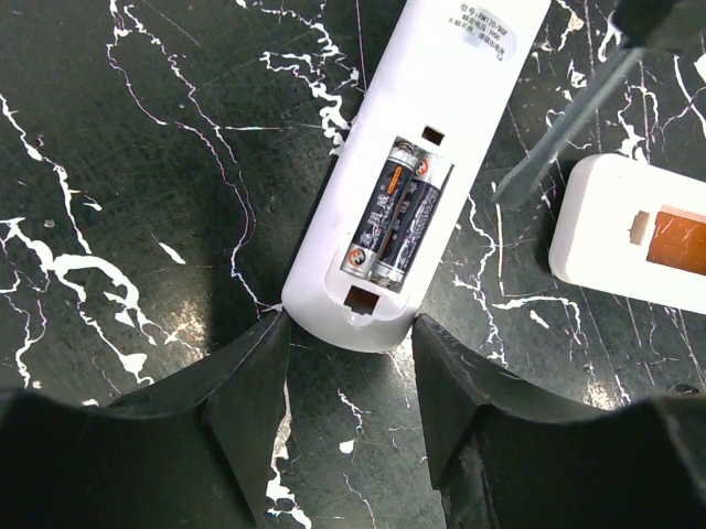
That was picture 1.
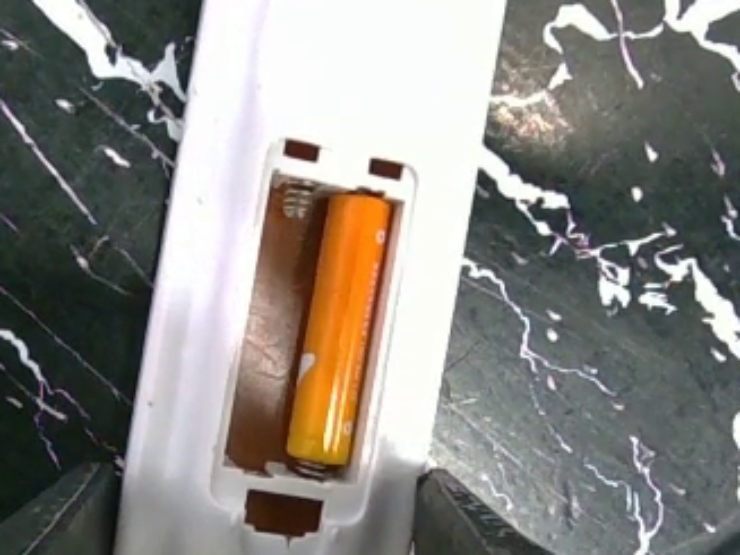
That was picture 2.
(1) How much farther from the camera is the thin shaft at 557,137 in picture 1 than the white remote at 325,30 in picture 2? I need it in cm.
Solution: 2.8 cm.
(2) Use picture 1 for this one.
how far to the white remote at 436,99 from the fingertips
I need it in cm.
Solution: 7.8 cm.
